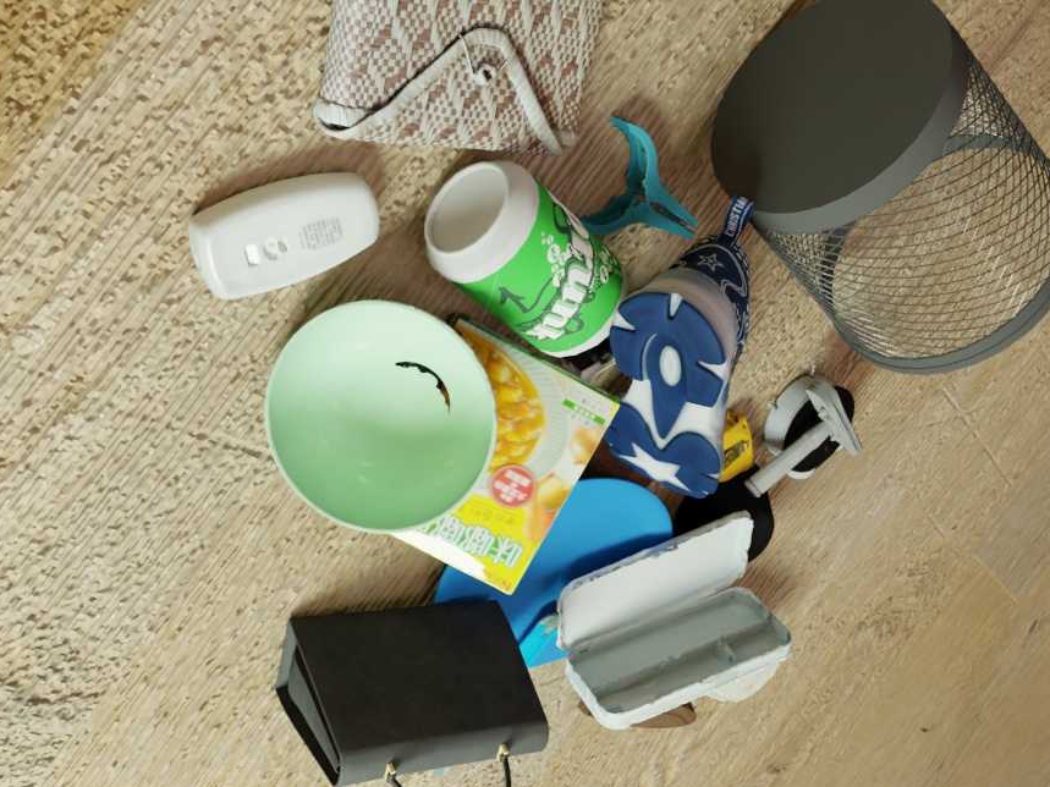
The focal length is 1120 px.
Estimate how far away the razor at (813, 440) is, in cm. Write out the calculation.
Edge pixels: (745, 485), (857, 435)
Real span parallel to the image plane ≈ 11.6 cm
Apparent span = √((857 - 745)² + (485 - 435)²) = 123 px
Distance = focal length · real span / apparent span = 1120 · 11.6 / 123 = 105.6 cm
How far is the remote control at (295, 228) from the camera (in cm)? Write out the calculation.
Edge pixels: (193, 263), (376, 202)
Real span parallel to the image plane ≈ 11.7 cm
Apparent span = √((376 - 193)² + (263 - 202)²) = 193 px
Distance = focal length · real span / apparent span = 1120 · 11.7 / 193 = 67.9 cm
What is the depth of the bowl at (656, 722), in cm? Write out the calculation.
Edge pixels: (583, 714), (697, 715)
Real span parallel to the image plane ≈ 11.4 cm
Apparent span = √((697 - 583)² + (715 - 714)²) = 114 px
Distance = focal length · real span / apparent span = 1120 · 11.4 / 114 = 112.0 cm
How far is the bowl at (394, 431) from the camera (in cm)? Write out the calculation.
Edge pixels: (379, 300), (379, 534)
Real span parallel to the image plane ≈ 15.5 cm
Apparent span = 534 - 300 = 234 px
Distance = focal length · real span / apparent span = 1120 · 15.5 / 234 = 74.2 cm
